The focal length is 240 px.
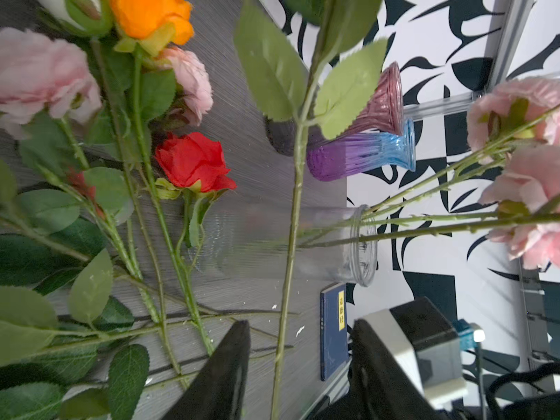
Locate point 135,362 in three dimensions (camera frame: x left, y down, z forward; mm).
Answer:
(123, 122, 218)

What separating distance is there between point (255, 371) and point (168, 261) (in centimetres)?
22.8

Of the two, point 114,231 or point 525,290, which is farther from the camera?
point 525,290

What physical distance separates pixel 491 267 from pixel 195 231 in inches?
28.82

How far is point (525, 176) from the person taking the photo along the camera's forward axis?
0.142 meters

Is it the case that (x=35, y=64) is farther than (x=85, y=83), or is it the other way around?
(x=85, y=83)

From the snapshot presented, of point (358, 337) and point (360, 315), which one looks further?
point (360, 315)

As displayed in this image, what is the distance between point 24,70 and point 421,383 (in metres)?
0.267

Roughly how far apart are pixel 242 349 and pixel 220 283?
248 mm

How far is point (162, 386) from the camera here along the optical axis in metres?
0.258

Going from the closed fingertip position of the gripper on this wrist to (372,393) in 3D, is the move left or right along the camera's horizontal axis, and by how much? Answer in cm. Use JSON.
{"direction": "right", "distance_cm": 2.1}

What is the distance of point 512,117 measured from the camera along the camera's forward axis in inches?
7.25

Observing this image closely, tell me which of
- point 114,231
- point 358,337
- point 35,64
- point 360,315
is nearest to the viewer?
point 358,337

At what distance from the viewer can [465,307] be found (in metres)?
0.599

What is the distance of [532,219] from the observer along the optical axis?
12.6 centimetres

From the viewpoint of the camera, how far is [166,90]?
0.704ft

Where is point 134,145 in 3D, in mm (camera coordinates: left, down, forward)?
(130, -55, 221)

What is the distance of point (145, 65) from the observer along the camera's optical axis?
0.209m

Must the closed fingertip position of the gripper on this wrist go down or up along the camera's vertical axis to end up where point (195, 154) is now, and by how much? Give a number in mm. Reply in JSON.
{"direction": "up", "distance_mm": 98}

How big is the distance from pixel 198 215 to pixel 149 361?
0.420ft

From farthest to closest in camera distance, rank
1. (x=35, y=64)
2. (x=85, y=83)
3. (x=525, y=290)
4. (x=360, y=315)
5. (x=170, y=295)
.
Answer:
1. (x=360, y=315)
2. (x=525, y=290)
3. (x=170, y=295)
4. (x=85, y=83)
5. (x=35, y=64)

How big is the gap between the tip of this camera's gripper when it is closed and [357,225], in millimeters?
122

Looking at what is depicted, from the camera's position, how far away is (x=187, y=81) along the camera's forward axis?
0.746 ft

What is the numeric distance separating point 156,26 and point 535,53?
784mm

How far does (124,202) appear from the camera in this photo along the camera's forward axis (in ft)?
0.721

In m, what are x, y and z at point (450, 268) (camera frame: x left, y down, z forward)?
(-0.481, 0.153, 0.629)

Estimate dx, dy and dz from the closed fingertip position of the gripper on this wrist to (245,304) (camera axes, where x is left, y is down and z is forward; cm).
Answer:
(5.7, 8.4, 26.6)
